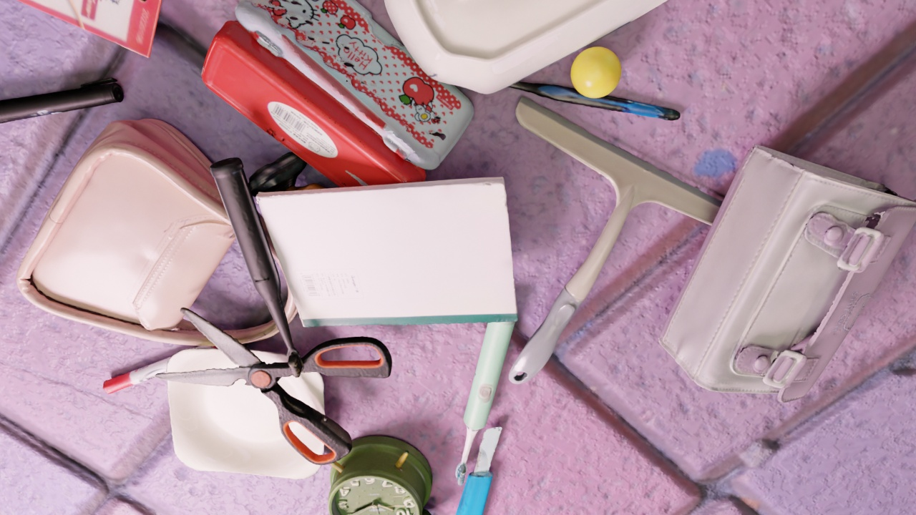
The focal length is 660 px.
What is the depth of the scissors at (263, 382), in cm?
64.8
